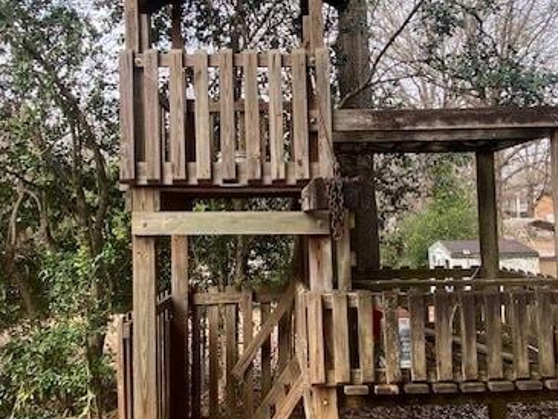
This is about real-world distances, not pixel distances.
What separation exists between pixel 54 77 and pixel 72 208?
1.52 m

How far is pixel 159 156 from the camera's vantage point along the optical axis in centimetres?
456

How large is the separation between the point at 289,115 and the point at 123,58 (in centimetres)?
134

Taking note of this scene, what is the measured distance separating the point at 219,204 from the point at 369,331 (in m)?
3.81

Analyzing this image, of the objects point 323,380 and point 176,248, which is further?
point 176,248

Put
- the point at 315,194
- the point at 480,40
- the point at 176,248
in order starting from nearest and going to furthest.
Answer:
the point at 315,194 < the point at 176,248 < the point at 480,40

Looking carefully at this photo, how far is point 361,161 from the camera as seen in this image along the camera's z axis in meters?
7.71

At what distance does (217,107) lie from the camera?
4594 millimetres

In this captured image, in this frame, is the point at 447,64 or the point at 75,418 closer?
the point at 75,418

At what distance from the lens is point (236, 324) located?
6.24 m

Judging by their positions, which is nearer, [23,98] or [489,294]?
[489,294]

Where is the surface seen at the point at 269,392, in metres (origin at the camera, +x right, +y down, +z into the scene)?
(-0.08, 1.64, 5.72)

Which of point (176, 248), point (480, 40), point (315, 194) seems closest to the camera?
point (315, 194)

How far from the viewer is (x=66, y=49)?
6627 mm

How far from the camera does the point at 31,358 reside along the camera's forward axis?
634 centimetres

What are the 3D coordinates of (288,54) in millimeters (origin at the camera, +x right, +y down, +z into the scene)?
(69, -1169, 4573)

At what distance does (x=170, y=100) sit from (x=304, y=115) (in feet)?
3.29

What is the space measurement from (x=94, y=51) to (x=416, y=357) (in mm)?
4834

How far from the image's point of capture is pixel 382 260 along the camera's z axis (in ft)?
38.5

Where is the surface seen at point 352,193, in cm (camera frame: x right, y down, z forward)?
(88, -20, 745)

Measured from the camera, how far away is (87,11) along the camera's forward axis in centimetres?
717

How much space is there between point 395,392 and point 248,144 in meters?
2.09

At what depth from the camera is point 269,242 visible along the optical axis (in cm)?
808
